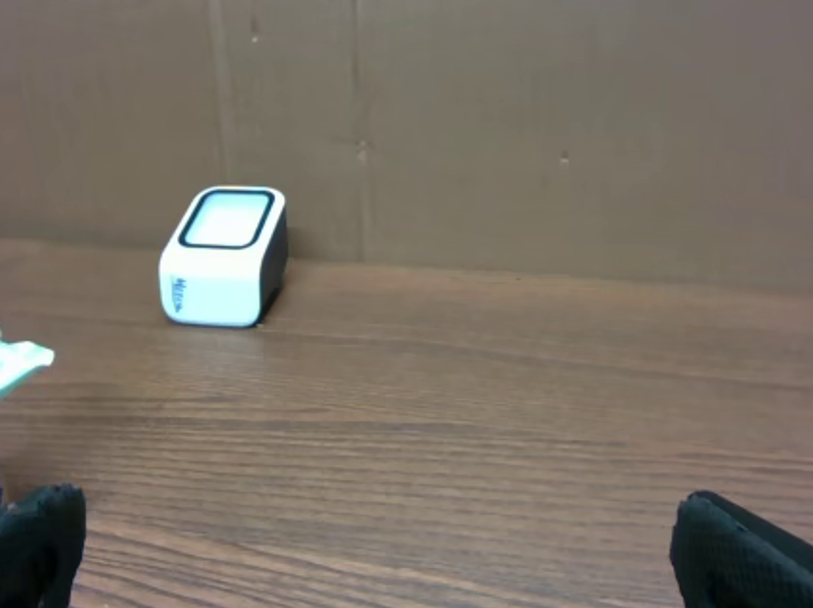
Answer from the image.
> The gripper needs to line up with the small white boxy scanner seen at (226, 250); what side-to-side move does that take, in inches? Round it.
Left: 5 inches
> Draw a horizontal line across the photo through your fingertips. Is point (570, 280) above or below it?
Above
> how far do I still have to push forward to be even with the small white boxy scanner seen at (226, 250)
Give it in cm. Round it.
About 41 centimeters
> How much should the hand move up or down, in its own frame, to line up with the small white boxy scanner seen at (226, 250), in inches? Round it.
Down: 4 inches
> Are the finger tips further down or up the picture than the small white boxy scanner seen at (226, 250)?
Down
